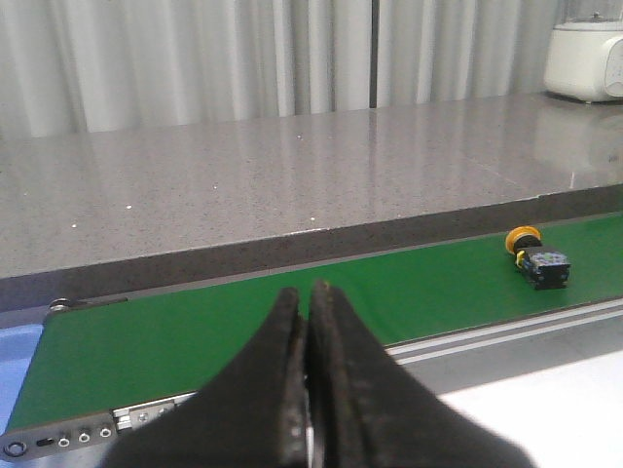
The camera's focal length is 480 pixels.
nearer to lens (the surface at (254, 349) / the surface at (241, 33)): The surface at (254, 349)
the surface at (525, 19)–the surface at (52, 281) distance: 1.328 m
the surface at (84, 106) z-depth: 1.082 m
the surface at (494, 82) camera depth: 1.370 m
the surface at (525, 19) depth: 1.324 m
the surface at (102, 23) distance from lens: 1.027 m
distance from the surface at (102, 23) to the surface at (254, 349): 1.121 m
